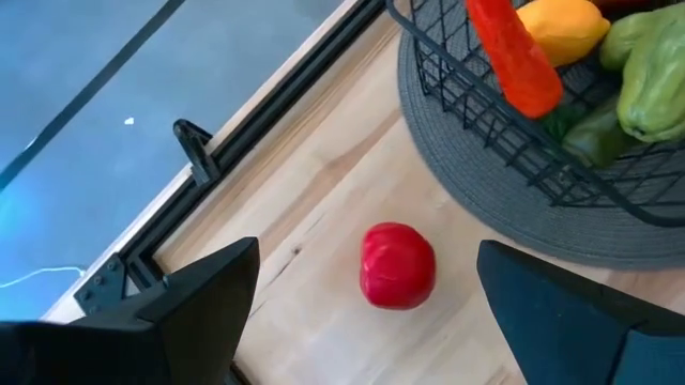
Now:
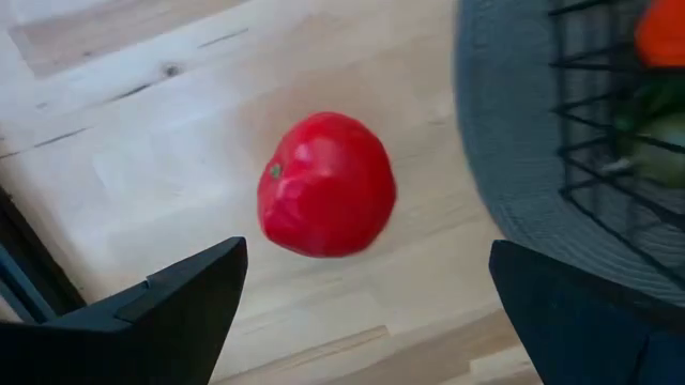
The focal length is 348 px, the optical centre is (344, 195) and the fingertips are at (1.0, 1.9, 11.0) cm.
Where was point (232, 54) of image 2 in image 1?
[321, 229]
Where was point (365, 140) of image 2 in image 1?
[400, 227]
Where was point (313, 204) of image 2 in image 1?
[384, 266]
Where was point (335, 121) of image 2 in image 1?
[380, 225]
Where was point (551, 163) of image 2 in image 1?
[529, 192]
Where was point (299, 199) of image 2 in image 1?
[375, 266]
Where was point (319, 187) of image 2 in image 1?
[383, 256]
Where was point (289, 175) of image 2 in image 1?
[366, 259]
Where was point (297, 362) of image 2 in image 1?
out of view
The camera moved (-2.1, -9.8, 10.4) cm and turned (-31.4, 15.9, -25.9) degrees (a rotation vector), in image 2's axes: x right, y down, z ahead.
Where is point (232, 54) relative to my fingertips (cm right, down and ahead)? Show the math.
In image 1: (321, 229)
Lens distortion: small
Corrected for the turn = (321, 229) rotated by (31.4, -15.9, 25.9) degrees = (245, -14)
Parallax in y = -14 - 54 = -68 px
Pixels from centre = -14 - 195 = -209 px
Depth = (focal length * move down - pixels from centre * move ahead) / parallax = (348 * (-9.8) - (-209) * 10.4) / (-68) = (-3410.4 - (-2173.6)) / (-68) = -1236.8 / (-68) = 18.2 cm
Right of the camera = (x - centre x) * depth / focal length = (232 - 344) * 18.2 / 348 = -5.9 cm
Down from the camera = (y - centre y) * depth / focal length = (54 - 195) * 18.2 / 348 = -7.4 cm
Offset = (right, down, depth) - fingertips = (-5.9, -7.4, 18.2) - (1.0, 1.9, 11.0) = (-6.9, -9.3, 7.2) cm
Between the fingers? no
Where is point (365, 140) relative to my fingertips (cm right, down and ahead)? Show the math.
In image 1: (400, 227)
Lens distortion: small
Corrected for the turn = (400, 227) rotated by (31.4, -15.9, 25.9) degrees = (329, 32)
Parallax in y = 32 - 140 = -108 px
Pixels from centre = 32 - 195 = -163 px
Depth = (focal length * move down - pixels from centre * move ahead) / parallax = (348 * (-9.8) - (-163) * 10.4) / (-108) = (-3410.4 - (-1695.2)) / (-108) = -1715.2 / (-108) = 15.9 cm
Right of the camera = (x - centre x) * depth / focal length = (365 - 344) * 15.9 / 348 = 1.0 cm
Down from the camera = (y - centre y) * depth / focal length = (140 - 195) * 15.9 / 348 = -2.5 cm
Offset = (right, down, depth) - fingertips = (1.0, -2.5, 15.9) - (1.0, 1.9, 11.0) = (0.0, -4.4, 4.9) cm
Between the fingers? no
